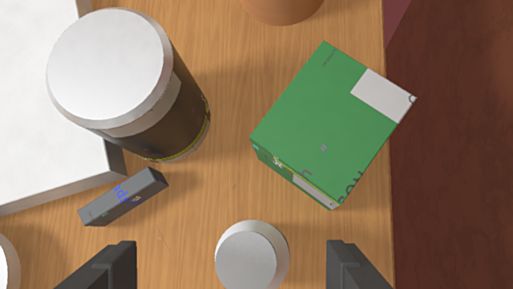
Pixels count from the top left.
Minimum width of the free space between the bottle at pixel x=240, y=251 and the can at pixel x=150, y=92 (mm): 72 mm
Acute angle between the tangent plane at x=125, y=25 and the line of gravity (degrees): 90°
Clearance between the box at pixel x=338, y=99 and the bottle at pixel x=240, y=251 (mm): 34 mm
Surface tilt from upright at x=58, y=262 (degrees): 90°
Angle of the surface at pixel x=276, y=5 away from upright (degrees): 0°
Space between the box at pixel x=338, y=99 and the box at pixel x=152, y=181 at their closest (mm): 75 mm
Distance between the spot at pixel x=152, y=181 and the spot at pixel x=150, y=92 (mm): 91 mm
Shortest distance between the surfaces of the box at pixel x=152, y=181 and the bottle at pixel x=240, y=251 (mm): 68 mm
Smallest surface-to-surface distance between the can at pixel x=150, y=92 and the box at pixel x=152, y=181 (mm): 7 mm
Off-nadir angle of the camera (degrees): 14°
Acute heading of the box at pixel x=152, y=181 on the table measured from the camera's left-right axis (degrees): 32°
